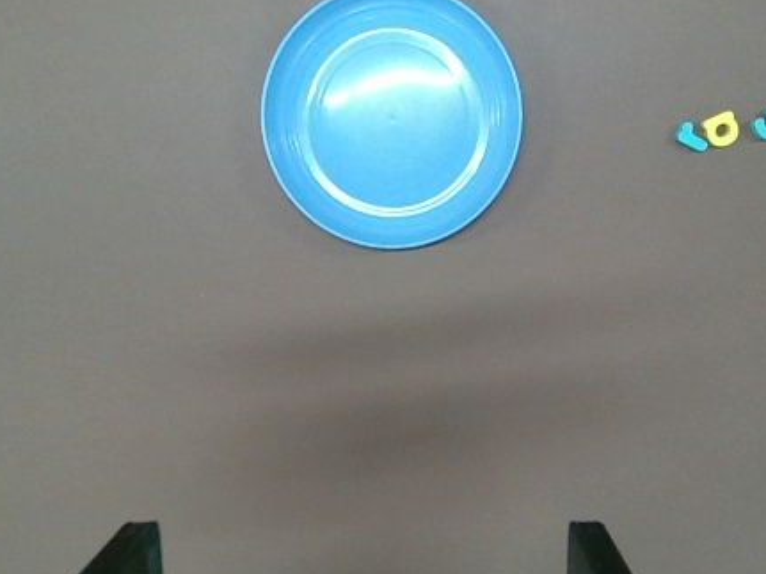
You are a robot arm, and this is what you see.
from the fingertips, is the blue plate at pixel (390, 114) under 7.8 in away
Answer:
No.
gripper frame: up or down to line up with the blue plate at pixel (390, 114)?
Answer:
Up.
